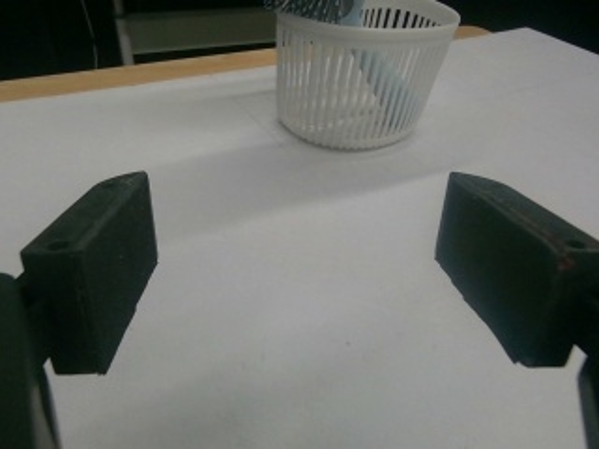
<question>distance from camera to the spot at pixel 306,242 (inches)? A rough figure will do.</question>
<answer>10</answer>
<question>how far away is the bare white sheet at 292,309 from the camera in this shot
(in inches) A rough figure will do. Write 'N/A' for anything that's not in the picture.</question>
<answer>8</answer>
